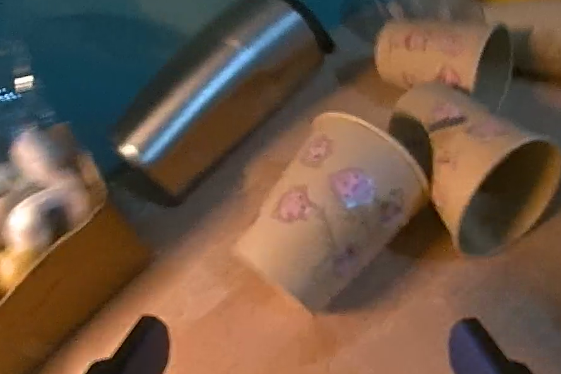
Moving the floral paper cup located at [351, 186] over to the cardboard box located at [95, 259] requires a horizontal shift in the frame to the left.
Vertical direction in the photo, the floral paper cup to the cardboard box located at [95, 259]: down.
